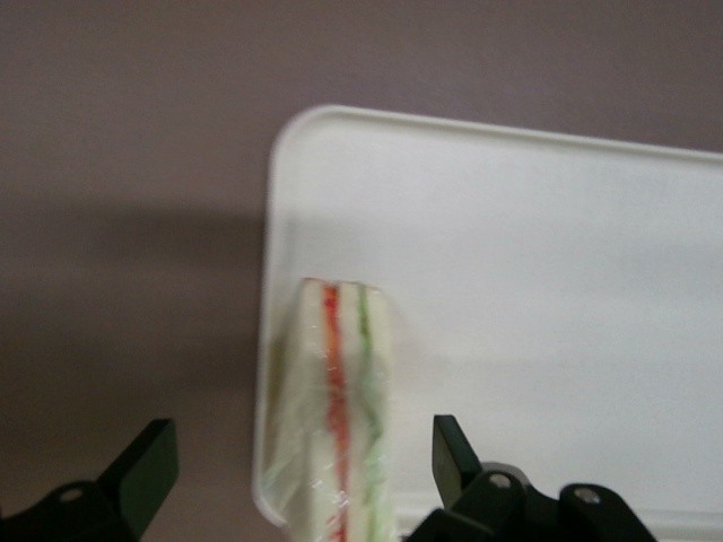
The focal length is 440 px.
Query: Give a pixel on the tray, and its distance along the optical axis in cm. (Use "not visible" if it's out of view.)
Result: (542, 226), 27.1 centimetres
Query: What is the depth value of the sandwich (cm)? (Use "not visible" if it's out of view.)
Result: about 22.8 centimetres
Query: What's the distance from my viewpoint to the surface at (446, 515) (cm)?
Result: about 8.7 centimetres
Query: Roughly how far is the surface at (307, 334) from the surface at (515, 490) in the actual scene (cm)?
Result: about 16.1 centimetres
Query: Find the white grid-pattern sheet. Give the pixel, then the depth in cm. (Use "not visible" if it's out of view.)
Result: not visible
